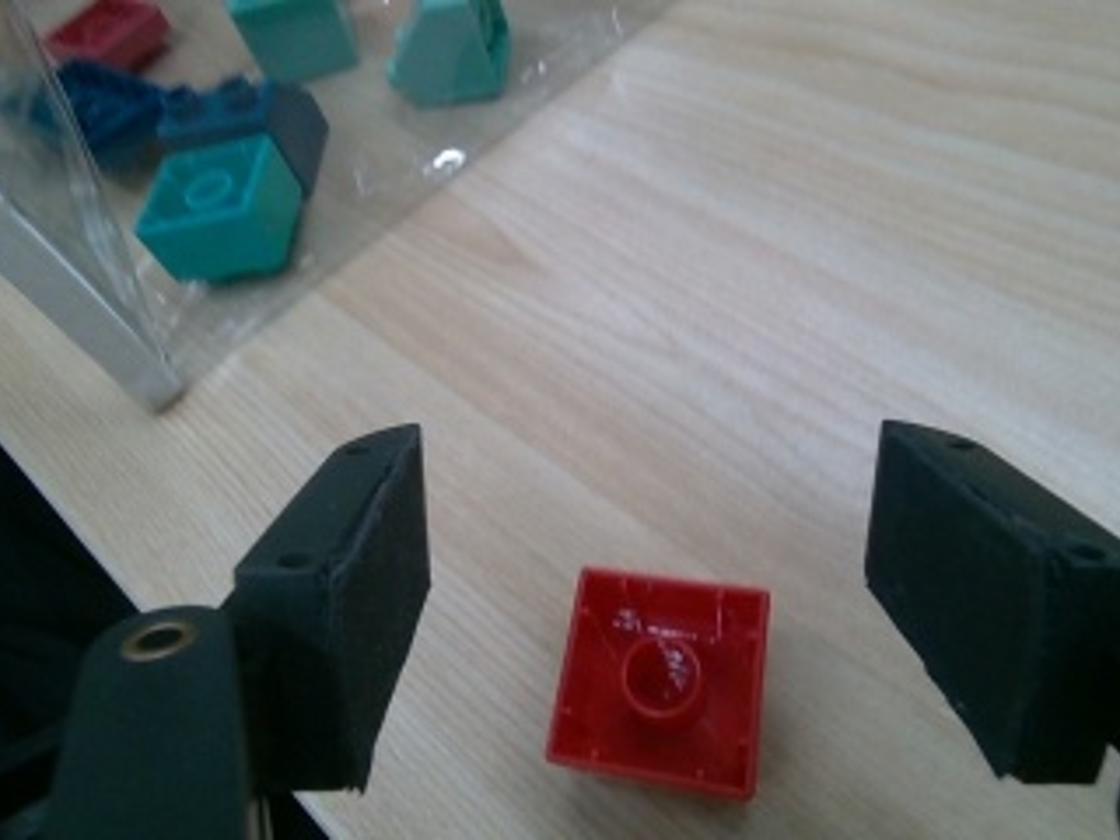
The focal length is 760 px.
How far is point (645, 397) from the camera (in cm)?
17.1
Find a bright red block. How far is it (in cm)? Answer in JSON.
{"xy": [113, 36], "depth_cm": 26.7}
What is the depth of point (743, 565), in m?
0.149
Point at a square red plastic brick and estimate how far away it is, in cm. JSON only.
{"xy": [663, 656], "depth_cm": 12.8}
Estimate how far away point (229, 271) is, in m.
0.205
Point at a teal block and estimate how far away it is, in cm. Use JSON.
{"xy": [222, 215], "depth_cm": 19.2}
